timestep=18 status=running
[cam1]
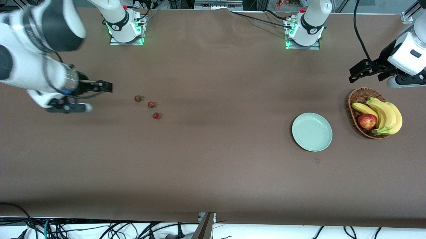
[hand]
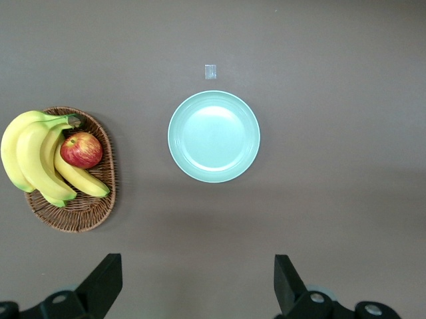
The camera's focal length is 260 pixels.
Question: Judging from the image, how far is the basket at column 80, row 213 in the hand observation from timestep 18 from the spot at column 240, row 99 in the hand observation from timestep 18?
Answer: approx 45.2 centimeters

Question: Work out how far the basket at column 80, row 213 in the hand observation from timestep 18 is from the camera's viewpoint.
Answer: It's about 59.9 centimeters away.

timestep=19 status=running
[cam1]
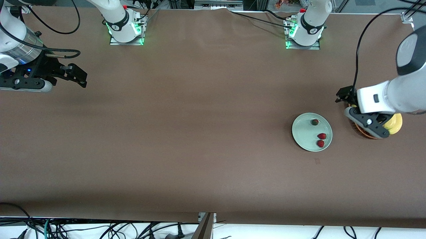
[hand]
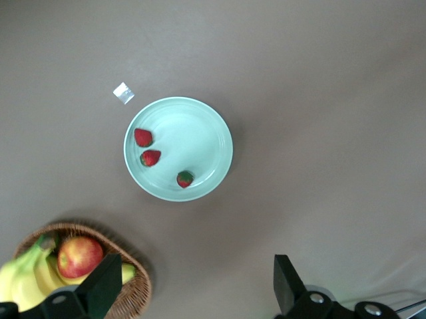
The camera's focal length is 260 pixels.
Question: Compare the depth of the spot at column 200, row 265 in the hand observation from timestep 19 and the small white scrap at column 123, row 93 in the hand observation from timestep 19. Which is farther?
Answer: The spot at column 200, row 265 in the hand observation from timestep 19, I'd say.

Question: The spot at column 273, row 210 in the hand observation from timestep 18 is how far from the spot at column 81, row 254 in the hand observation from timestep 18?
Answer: About 47.3 centimeters, straight-line.

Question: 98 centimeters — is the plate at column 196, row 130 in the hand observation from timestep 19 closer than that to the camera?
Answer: Yes

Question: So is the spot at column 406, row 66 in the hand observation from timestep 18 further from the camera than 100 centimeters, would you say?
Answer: No

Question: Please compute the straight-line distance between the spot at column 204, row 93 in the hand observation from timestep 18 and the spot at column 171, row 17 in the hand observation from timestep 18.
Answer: I get 17.7 centimeters.

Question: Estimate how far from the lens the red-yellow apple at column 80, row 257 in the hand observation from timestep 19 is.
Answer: The red-yellow apple at column 80, row 257 in the hand observation from timestep 19 sits about 45.6 centimeters away.

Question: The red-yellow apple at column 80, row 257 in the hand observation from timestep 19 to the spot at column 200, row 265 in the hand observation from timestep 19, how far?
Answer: About 24.7 centimeters apart.

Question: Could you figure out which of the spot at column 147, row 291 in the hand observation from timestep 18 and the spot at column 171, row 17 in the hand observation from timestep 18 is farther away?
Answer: The spot at column 147, row 291 in the hand observation from timestep 18, by depth.

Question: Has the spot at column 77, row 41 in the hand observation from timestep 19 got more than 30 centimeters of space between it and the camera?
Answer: Yes

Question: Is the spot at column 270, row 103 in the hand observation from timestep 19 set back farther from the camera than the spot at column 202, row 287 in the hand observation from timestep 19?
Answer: No

